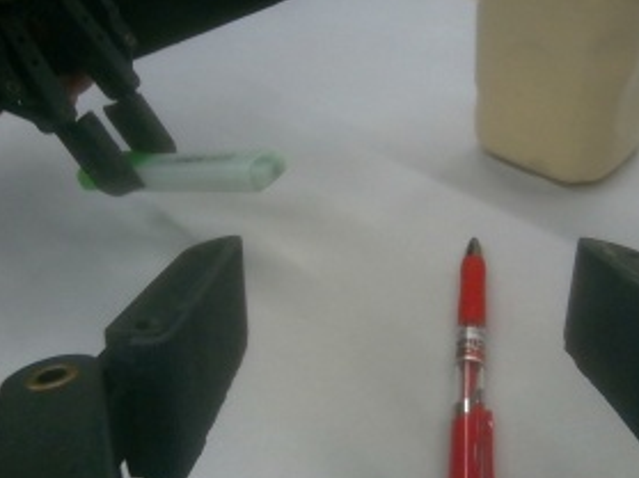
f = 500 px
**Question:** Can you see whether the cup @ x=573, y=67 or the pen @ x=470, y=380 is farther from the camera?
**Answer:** The cup.

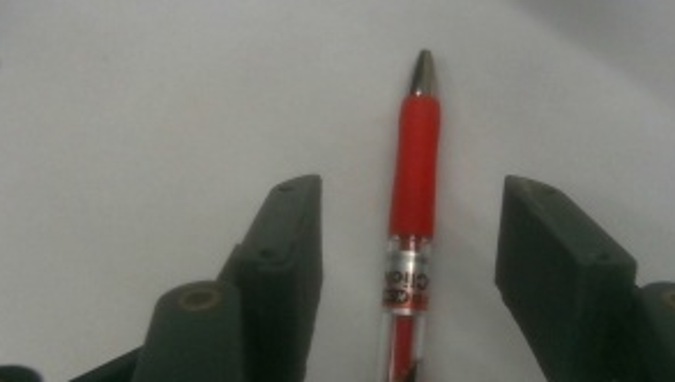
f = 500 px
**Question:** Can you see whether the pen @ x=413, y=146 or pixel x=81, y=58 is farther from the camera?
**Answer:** Pixel x=81, y=58.

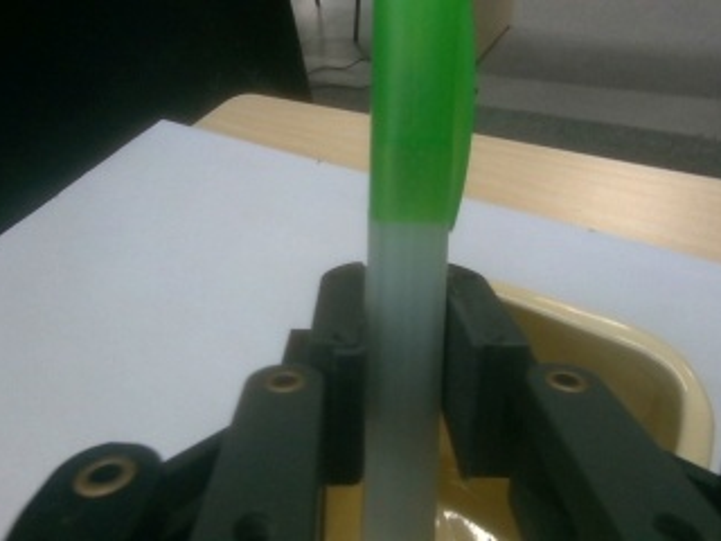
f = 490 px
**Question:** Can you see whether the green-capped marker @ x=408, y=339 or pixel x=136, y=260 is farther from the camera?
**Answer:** Pixel x=136, y=260.

